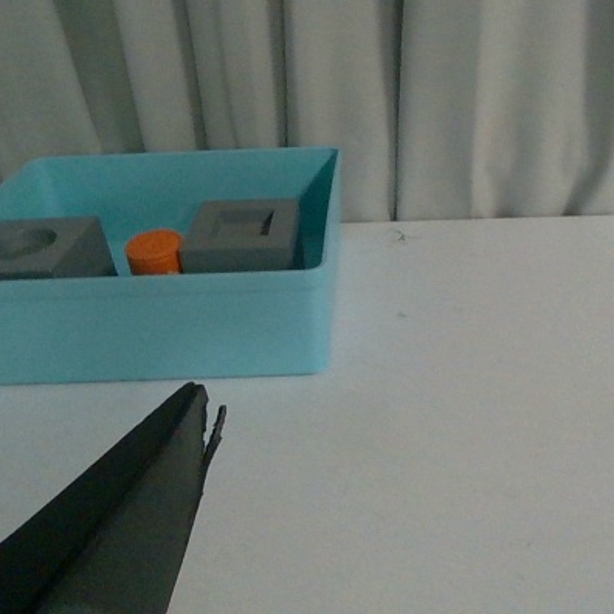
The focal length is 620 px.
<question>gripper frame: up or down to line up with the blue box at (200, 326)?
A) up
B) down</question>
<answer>B)</answer>
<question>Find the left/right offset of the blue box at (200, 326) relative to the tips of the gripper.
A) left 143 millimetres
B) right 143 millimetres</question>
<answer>A)</answer>
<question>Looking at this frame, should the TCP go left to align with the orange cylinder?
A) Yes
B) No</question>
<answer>A)</answer>
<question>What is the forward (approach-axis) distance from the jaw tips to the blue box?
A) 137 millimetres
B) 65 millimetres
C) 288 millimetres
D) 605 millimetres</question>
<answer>C)</answer>
